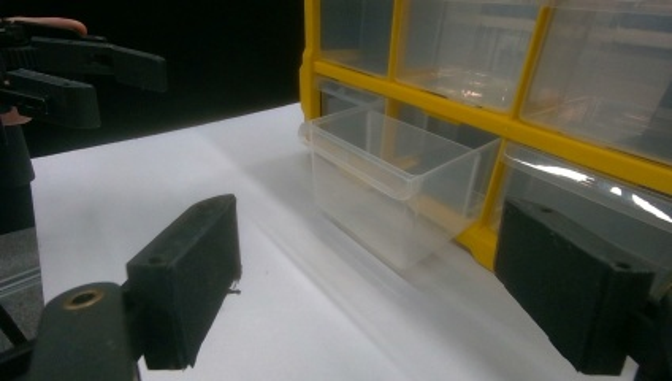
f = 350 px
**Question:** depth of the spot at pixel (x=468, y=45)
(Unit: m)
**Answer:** 0.258 metres

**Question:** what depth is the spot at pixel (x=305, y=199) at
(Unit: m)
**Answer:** 0.372 metres

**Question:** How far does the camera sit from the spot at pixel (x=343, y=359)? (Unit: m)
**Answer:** 0.217 metres

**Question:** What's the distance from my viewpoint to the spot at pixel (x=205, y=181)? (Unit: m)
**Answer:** 0.400 metres

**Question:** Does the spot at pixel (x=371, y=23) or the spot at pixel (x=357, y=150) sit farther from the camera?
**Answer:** the spot at pixel (x=371, y=23)

